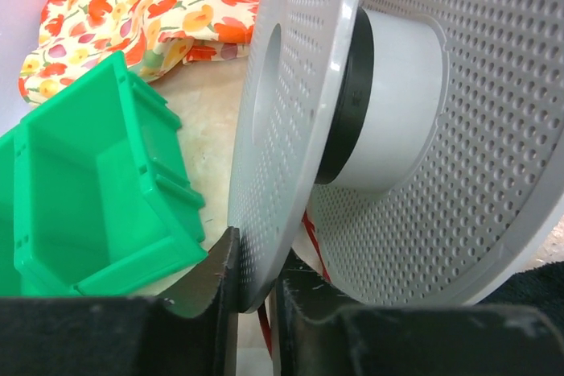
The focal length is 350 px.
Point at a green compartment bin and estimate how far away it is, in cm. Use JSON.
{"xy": [110, 233], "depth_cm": 32.8}
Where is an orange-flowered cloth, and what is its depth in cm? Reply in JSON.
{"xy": [167, 32], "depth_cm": 29.6}
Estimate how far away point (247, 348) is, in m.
0.246
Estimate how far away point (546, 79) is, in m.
0.089
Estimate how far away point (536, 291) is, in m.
0.138
